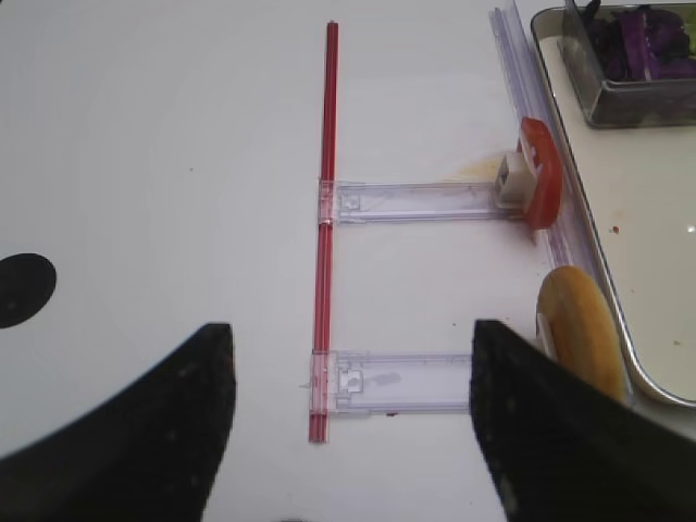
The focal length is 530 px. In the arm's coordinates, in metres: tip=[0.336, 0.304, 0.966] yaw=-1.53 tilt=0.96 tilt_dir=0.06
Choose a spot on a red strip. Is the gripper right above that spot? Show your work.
Red strip: pixel (324, 250)
Going straight down, the gripper lands at: (357, 497)
Offset right in the picture: about -0.021 m
Offset up in the picture: about 0.162 m
Picture right, in the arm's axes = (cos(yaw), sin(yaw)) = (cos(-1.53), sin(-1.53)) = (0.041, -0.999)
Picture up, in the arm's axes = (-sin(yaw), cos(yaw)) = (0.999, 0.041)
Move = offset right * picture right + offset up * picture up = -0.021 * (0.041, -0.999) + 0.162 * (0.999, 0.041) = (0.161, 0.028) m
New position = tip + move = (0.336, 0.304) + (0.161, 0.028) = (0.497, 0.332) m
Distance to move = sqrt(0.161^2 + 0.028^2) = 0.163 m
Lined up (within 0.02 m)? 0.163 >= 0.02, so no
